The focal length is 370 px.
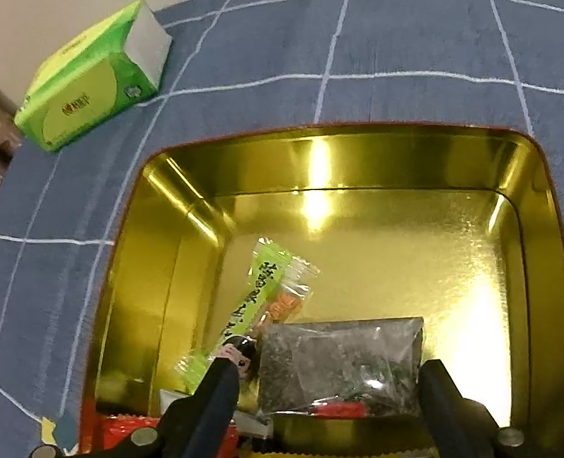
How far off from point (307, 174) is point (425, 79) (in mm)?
106

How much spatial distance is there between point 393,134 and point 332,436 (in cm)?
12.6

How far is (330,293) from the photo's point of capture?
0.16 meters

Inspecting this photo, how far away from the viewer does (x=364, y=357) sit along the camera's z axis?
0.388 ft

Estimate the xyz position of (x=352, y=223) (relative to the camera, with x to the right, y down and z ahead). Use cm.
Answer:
(3.3, -0.3, 17.1)

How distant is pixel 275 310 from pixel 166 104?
191 millimetres

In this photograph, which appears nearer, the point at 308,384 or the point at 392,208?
the point at 308,384

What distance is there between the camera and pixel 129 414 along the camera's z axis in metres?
0.14

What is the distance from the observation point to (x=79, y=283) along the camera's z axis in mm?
214

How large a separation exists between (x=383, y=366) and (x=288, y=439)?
0.06 metres

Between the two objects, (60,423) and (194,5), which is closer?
(60,423)

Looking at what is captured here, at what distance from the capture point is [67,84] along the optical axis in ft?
0.80

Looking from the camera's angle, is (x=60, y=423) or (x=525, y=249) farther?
(x=60, y=423)

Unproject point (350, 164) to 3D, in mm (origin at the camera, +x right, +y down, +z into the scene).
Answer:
(30, -29, 160)

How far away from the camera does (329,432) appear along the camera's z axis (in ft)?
0.43

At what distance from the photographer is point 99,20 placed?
40.5 centimetres

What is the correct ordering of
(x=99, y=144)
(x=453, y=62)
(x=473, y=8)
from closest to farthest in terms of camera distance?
1. (x=453, y=62)
2. (x=473, y=8)
3. (x=99, y=144)

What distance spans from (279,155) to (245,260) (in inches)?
2.12

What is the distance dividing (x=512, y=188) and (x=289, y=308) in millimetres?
116

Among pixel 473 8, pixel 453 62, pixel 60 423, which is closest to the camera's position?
pixel 60 423

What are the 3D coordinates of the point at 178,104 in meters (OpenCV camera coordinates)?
(-0.080, -0.095, 0.260)

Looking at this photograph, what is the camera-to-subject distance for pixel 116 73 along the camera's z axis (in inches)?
9.77

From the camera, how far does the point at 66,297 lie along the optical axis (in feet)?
0.70
